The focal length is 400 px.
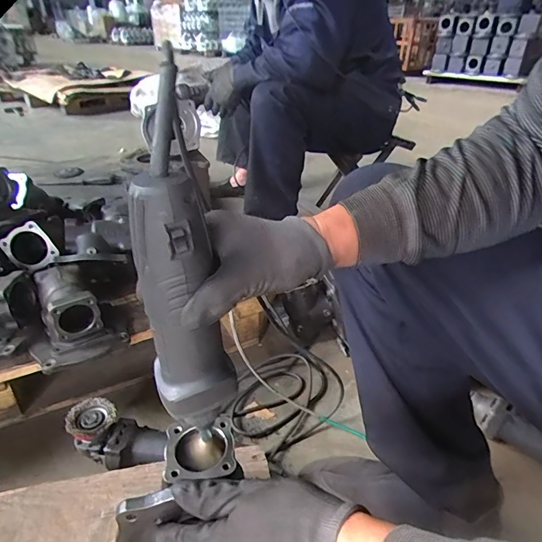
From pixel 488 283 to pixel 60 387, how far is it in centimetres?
72.5

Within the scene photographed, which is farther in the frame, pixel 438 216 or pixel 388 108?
pixel 388 108

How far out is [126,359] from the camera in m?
0.81

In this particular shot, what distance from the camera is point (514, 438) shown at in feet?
2.21

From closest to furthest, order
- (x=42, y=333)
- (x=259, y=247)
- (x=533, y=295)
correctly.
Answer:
(x=259, y=247), (x=533, y=295), (x=42, y=333)

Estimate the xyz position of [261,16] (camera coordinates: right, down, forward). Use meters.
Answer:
(-0.025, -0.675, 1.063)

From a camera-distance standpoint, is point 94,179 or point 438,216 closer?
point 438,216

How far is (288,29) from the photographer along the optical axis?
91.6cm

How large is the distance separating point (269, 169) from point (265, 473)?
739mm

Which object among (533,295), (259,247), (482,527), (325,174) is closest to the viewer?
(259,247)

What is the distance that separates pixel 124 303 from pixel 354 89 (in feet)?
2.63

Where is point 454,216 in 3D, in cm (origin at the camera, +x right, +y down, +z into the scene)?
(15.7, -4.7, 34.3)

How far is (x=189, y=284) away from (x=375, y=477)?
44.3 cm

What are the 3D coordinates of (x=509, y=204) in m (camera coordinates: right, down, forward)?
(0.205, -0.058, 0.345)

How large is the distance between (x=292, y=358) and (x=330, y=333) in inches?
4.60

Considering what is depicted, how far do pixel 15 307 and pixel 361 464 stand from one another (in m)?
0.63

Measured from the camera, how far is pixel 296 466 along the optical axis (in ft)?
2.13

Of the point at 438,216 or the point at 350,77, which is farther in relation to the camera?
the point at 350,77

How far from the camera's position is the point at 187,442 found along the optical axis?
426 mm

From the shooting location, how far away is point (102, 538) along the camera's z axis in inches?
17.73

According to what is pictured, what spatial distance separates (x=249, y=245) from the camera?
318 mm

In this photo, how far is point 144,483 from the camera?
0.51 m

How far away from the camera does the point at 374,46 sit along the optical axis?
1056mm
